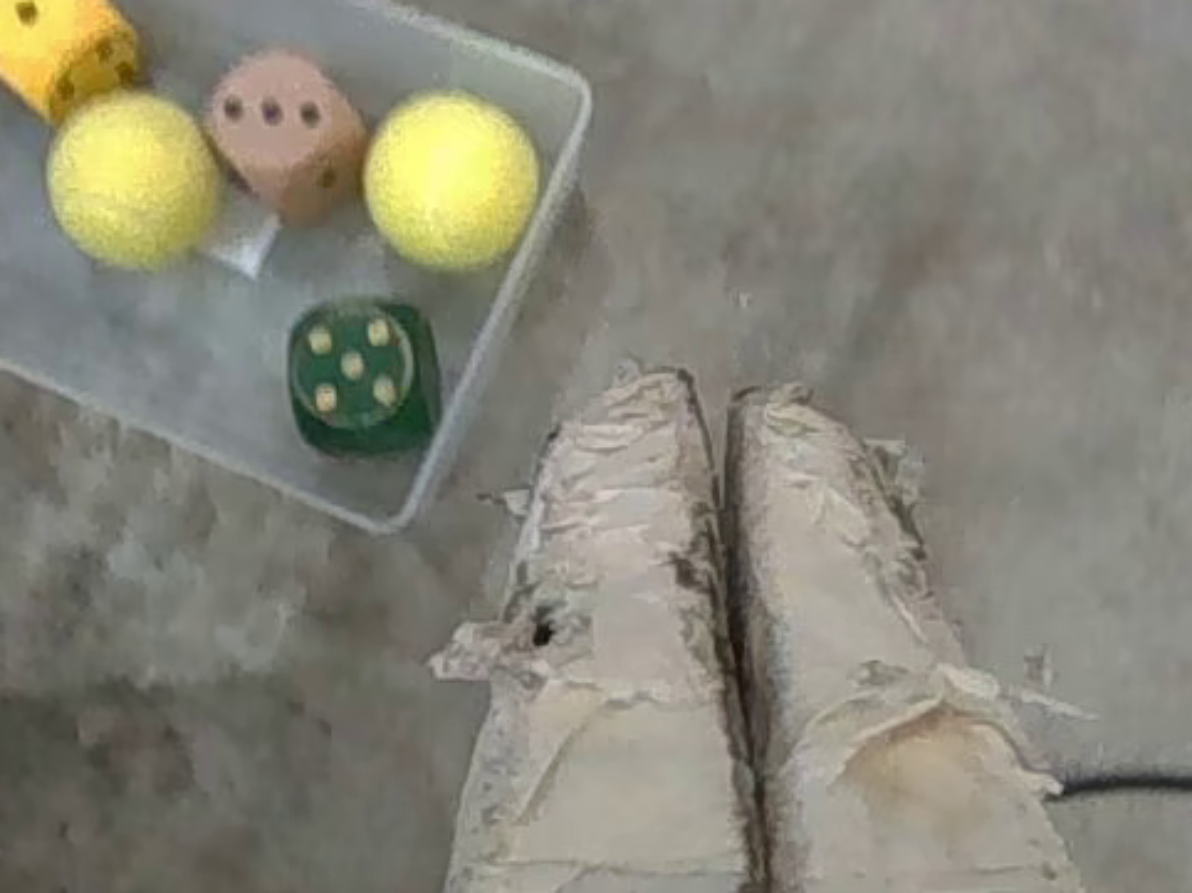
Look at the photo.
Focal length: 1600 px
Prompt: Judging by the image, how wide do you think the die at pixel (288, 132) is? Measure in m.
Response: Around 0.064 meters across.

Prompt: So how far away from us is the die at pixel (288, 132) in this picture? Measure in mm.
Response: Its depth is about 595 millimeters.

